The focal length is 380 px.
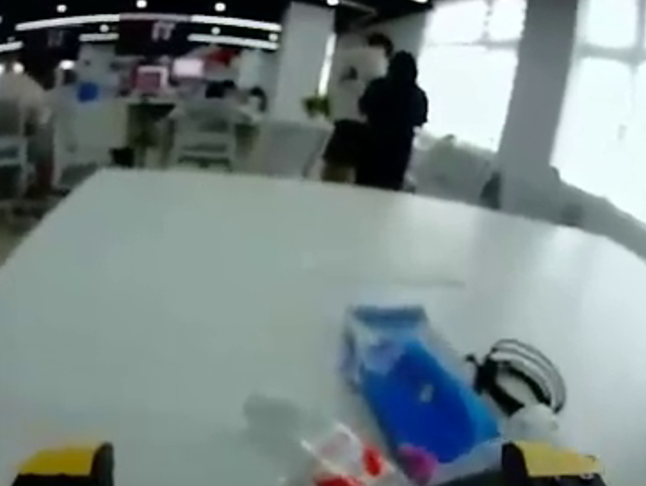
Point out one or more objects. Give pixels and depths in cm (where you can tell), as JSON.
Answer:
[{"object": "coiled black cable", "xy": [518, 371]}, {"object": "blue plastic packet", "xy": [415, 390], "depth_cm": 28.8}, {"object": "white table", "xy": [184, 280], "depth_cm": 45.1}, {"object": "empty water bottle", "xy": [347, 481]}]

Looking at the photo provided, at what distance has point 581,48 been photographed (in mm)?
2154

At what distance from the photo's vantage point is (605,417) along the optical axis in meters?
0.33

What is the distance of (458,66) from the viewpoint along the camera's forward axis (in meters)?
3.66

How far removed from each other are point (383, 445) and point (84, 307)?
337 millimetres

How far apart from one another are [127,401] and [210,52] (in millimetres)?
5714

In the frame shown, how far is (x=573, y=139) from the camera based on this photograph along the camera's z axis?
234.2 centimetres

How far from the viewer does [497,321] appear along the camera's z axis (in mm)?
508

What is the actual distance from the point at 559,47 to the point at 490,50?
0.92 m

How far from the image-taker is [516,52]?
281.7 centimetres

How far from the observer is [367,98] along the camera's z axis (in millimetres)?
2445

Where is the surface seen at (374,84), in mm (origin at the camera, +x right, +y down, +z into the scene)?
(354, -1082, 2403)

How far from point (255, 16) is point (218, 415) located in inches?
261.65

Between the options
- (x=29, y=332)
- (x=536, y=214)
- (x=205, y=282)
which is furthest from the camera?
(x=536, y=214)

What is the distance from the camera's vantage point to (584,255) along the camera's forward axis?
108.2 cm

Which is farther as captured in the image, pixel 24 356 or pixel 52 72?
pixel 52 72

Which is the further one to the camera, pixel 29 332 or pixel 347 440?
pixel 29 332

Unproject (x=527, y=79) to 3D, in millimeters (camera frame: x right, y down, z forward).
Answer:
(1770, -1466, 2724)
